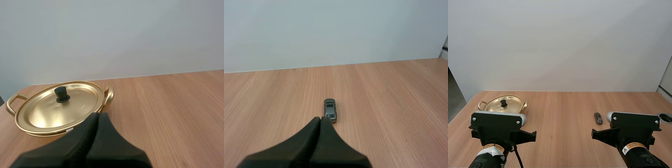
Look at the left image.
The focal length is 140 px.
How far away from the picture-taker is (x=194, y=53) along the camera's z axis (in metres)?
0.459

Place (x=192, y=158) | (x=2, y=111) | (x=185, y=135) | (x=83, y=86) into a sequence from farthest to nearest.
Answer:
(x=2, y=111) > (x=83, y=86) > (x=185, y=135) > (x=192, y=158)

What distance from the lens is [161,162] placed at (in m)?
0.223

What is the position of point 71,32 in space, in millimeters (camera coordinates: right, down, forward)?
(-132, -159, 418)

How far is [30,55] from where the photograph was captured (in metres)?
0.452

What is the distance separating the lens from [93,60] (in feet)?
1.535

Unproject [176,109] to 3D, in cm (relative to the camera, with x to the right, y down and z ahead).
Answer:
(15.1, 6.2, 33.2)

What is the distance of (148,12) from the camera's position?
395mm

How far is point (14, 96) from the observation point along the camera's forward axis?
0.277 m

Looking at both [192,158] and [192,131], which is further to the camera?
[192,131]

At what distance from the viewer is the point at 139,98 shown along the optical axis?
1.256 feet

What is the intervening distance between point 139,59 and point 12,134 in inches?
16.07

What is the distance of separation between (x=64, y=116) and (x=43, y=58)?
12.40 inches

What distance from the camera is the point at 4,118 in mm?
353

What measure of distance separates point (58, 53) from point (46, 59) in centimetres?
5.1

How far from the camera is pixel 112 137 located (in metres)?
0.074

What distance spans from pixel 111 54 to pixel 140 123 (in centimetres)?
25.2

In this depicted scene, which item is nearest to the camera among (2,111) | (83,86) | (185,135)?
(185,135)

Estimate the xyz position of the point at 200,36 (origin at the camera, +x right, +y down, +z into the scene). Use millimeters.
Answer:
(275, -151, 434)

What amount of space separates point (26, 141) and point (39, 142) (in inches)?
1.27

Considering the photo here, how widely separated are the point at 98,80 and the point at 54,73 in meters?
0.161

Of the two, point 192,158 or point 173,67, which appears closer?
point 192,158

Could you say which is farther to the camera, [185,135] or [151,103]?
[151,103]
